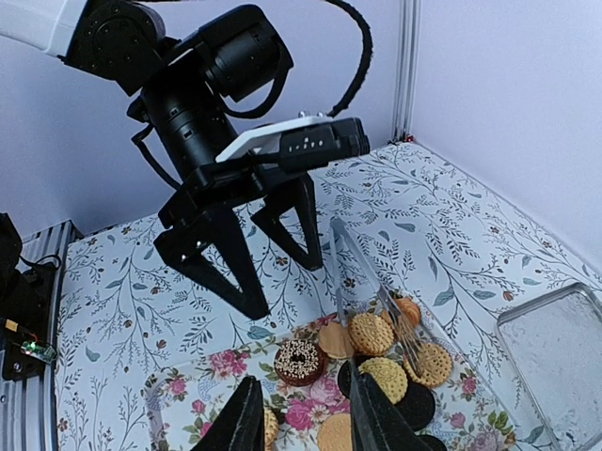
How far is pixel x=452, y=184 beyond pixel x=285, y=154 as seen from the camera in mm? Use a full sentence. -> The depth gap between pixel x=285, y=154 and the farther pixel x=452, y=184 is 330 mm.
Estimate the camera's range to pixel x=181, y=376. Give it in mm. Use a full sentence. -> The camera sees pixel x=181, y=376 at a depth of 274 mm.
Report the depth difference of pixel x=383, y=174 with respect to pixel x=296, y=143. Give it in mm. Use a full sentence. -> Relative to the camera, pixel x=383, y=174 is deeper than pixel x=296, y=143 by 368 mm.
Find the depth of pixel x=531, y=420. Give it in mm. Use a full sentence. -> The camera is separated from pixel x=531, y=420 by 212 mm.
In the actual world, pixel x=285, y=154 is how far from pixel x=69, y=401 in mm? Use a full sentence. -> The Euclidean distance from pixel x=285, y=154 to pixel x=69, y=401 measures 336 mm.
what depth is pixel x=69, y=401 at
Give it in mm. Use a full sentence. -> The camera sees pixel x=69, y=401 at a depth of 242 mm.
